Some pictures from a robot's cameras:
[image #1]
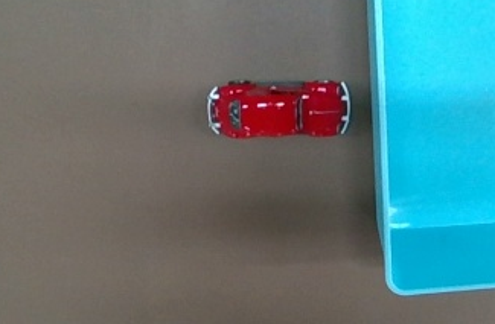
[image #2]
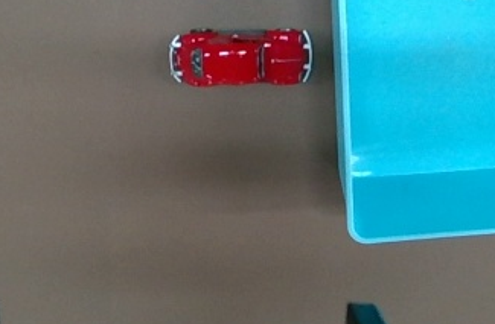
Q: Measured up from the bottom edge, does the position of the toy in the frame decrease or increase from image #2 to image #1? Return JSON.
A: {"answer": "decrease"}
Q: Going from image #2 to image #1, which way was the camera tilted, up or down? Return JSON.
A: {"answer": "up"}
